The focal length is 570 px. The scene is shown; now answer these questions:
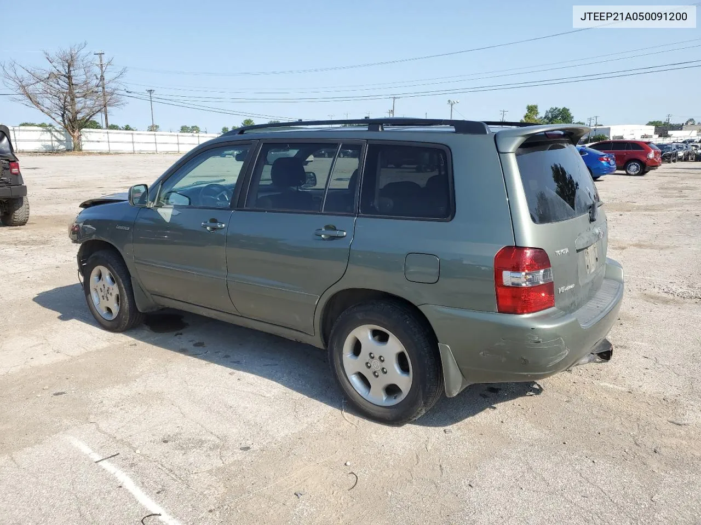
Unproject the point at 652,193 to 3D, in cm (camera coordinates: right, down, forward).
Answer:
(969, -222, 1828)

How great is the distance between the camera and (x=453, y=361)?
3.21 metres

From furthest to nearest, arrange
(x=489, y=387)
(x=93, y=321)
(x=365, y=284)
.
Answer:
(x=93, y=321)
(x=489, y=387)
(x=365, y=284)

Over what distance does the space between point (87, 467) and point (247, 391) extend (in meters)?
1.16

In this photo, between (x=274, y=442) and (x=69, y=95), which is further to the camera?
(x=69, y=95)

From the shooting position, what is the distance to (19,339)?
5031 millimetres

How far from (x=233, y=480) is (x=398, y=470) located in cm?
88

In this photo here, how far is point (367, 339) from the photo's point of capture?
11.5 ft

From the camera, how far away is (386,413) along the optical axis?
3490 millimetres

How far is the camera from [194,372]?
4309 mm

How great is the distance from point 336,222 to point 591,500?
2.06 metres

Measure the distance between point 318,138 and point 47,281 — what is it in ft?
15.9

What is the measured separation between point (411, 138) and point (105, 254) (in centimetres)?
312

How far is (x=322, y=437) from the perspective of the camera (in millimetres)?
3379

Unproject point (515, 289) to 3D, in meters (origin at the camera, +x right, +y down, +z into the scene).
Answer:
(0.86, 0.14, 2.96)

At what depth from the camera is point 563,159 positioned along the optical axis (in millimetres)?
3596

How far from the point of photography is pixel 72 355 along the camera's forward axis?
4672 millimetres

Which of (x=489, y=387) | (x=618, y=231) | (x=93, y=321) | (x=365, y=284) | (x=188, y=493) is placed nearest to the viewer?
(x=188, y=493)

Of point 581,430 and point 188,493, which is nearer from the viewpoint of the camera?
point 188,493

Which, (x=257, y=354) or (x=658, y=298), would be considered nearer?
(x=257, y=354)

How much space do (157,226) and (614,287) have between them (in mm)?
3483

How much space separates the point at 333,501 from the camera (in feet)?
9.21

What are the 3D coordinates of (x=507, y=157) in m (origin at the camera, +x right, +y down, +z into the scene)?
(0.86, -0.57, 3.10)
